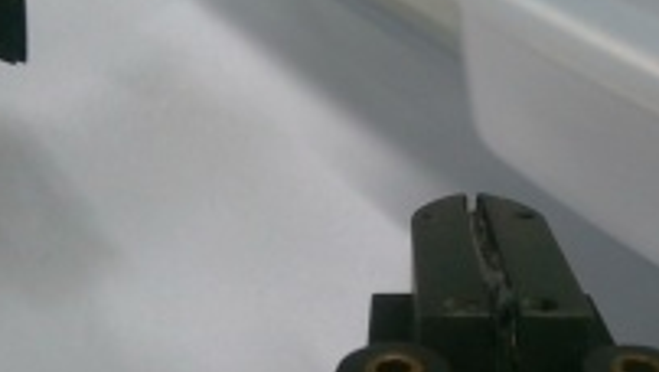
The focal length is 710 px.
Between the surface at (275, 282) and the surface at (109, 275), the distance is 2.1 inches.
Between the surface at (79, 96) and the surface at (106, 337), the distance is 4.4 inches.
Between the surface at (572, 194) and the surface at (360, 145), the distance is 3.1 inches.
The surface at (360, 145) lies at roughly 9.3 inches from the camera.
From the viewpoint, the surface at (79, 96) is farther than the surface at (106, 337) by approximately 3.0 inches.
